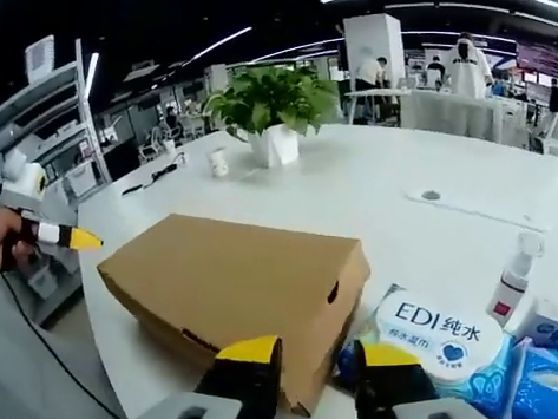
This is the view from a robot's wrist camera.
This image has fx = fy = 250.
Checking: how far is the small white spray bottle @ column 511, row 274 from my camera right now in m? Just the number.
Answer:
0.131
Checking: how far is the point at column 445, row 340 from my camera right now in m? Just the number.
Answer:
0.131
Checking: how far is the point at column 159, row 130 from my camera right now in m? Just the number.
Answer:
5.209
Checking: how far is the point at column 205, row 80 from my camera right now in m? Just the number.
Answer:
6.007
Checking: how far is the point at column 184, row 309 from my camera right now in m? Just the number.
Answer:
0.170
